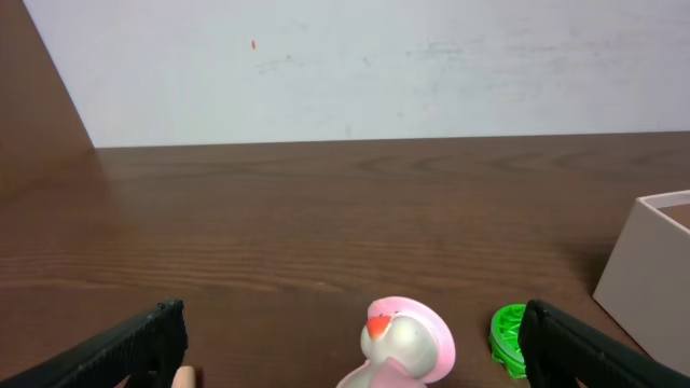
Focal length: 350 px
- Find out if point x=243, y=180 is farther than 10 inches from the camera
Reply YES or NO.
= YES
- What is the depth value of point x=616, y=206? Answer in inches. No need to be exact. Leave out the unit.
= 16
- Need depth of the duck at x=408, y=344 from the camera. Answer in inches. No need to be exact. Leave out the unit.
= 9
